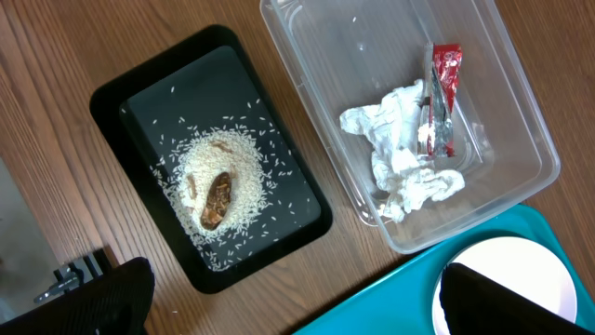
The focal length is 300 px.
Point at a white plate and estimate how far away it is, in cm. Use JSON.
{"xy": [511, 260], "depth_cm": 39.5}
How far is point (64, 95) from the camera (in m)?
0.366
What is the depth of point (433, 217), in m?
0.391
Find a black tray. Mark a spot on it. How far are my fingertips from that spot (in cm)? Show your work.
Where the fingertips would meet: at (295, 275), depth ≈ 9.5 cm
Black tray: at (203, 68), depth ≈ 36.8 cm
Forward = object depth - fingertip depth = 36.8 - 9.5 = 27.3 cm
Right of the fingertips ≈ -11.6 cm
Down from the fingertips ≈ -15.6 cm
Total distance = √(forward² + right² + down²) = √(27.3² + (-11.6)² + (-15.6)²) = 33.5 cm
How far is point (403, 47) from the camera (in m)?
0.377
